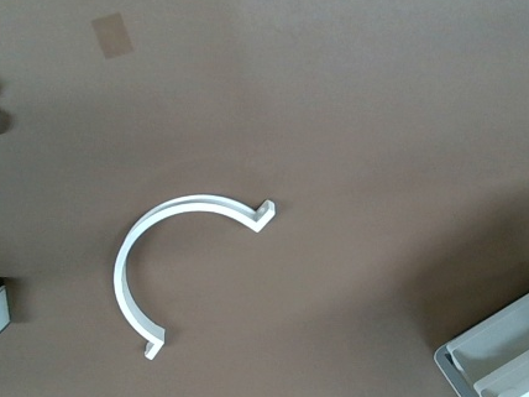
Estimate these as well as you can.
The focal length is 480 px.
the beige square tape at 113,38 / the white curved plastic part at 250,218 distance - 18 cm
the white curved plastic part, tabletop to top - 2 cm
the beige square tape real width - 2 cm
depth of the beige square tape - 38 cm
